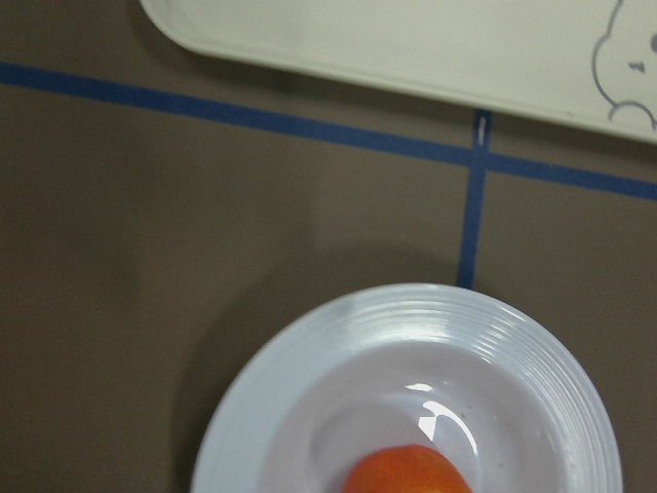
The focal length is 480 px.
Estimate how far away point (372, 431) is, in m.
0.238
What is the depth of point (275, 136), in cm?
23.6
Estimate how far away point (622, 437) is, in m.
0.270
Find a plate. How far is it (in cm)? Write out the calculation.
Position in the image: (438, 367)
Endpoints: (229, 388), (593, 388)
Apparent size = 593 - 229 = 364 px
Real size: about 17.3 cm
Depth = focal length * real size / apparent size = 480 * 17.3 / 364 = 22.8 cm
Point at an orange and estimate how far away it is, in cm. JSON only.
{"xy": [409, 467], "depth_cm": 22.4}
